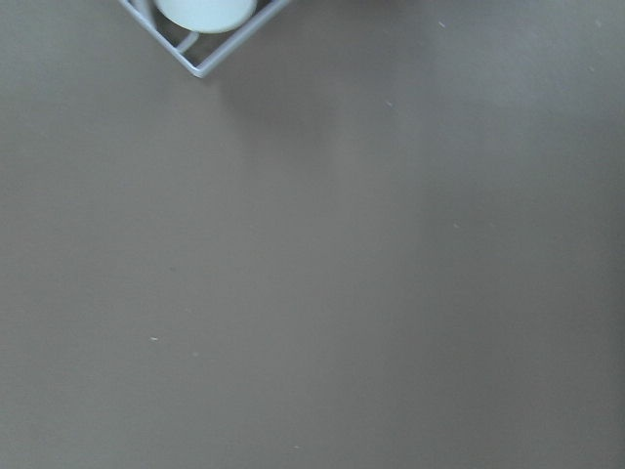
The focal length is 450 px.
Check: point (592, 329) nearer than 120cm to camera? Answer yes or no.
yes

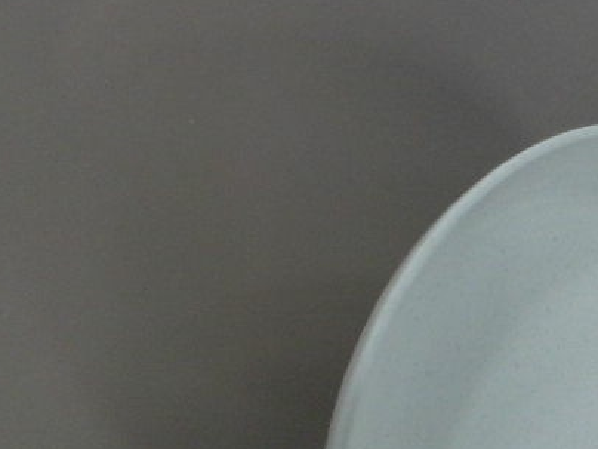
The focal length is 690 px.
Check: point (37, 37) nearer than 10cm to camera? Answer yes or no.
no

